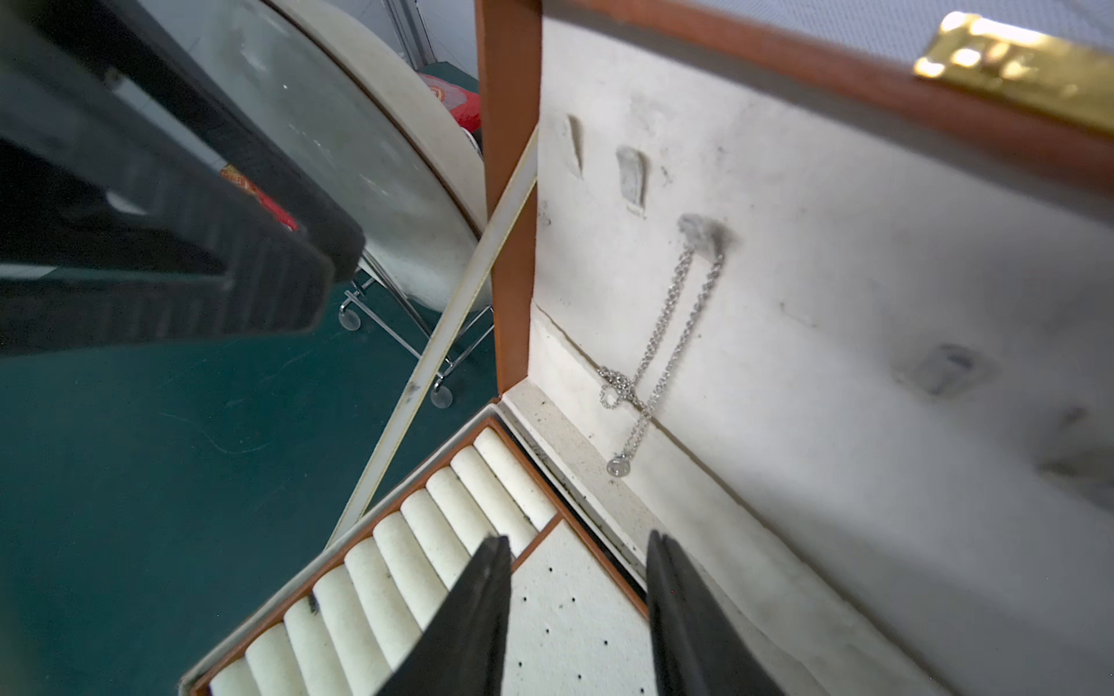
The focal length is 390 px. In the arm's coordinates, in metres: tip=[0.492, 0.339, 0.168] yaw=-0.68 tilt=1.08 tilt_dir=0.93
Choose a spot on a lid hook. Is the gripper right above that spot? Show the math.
Lid hook: at (700, 232)
Spot straight below the gripper: (583, 595)
Gap right in the picture ≈ 0.036 m
Gap up in the picture ≈ 0.068 m
Picture right, in the arm's axes = (cos(yaw), sin(yaw)) = (cos(-0.68), sin(-0.68)) = (0.778, -0.629)
Picture up, in the arm's axes = (-sin(yaw), cos(yaw)) = (0.629, 0.778)
Move = gap right × picture right + gap up × picture up = 0.036 × (0.778, -0.629) + 0.068 × (0.629, 0.778) = (0.071, 0.030) m
Target = tip + move = (0.492, 0.339) + (0.071, 0.030) = (0.563, 0.369) m
Length of the move = √(0.071² + 0.030²) = 0.077 m
Lined up (within 0.02 m)? 0.077 ≥ 0.02, so no
